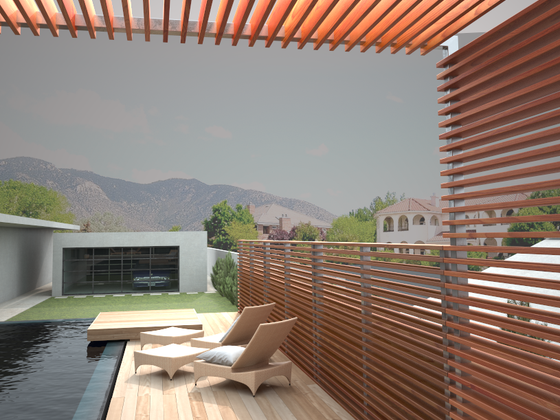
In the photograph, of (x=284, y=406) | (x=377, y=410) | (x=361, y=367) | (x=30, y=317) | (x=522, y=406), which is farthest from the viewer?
(x=30, y=317)

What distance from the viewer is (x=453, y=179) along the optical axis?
4.11 meters

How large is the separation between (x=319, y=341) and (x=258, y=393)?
0.96 meters

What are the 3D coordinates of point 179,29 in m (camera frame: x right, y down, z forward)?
(-0.63, -1.14, 3.79)

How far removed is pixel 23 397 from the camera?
23.6ft

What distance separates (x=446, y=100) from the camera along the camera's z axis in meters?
4.15

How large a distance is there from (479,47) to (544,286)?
1.58 meters

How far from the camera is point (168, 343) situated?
959 cm

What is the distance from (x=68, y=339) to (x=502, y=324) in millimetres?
9419

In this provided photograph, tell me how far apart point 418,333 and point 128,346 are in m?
6.88

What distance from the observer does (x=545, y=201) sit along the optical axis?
308 cm

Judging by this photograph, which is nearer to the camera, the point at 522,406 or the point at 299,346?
the point at 522,406

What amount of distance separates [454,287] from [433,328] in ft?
1.65

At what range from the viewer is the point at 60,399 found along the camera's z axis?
280 inches

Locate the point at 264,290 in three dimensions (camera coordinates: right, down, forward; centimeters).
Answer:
(-29, 149, 1142)

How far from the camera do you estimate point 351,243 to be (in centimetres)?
618

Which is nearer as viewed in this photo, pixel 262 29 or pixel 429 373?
pixel 262 29

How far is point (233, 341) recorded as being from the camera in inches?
356

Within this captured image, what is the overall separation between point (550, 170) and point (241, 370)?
202 inches

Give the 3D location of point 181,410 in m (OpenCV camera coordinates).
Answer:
(-1.05, 2.11, 6.56)

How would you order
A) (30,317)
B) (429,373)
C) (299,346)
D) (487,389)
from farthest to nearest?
(30,317) > (299,346) > (429,373) > (487,389)

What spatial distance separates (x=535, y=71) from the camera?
313 centimetres

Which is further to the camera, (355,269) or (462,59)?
(355,269)
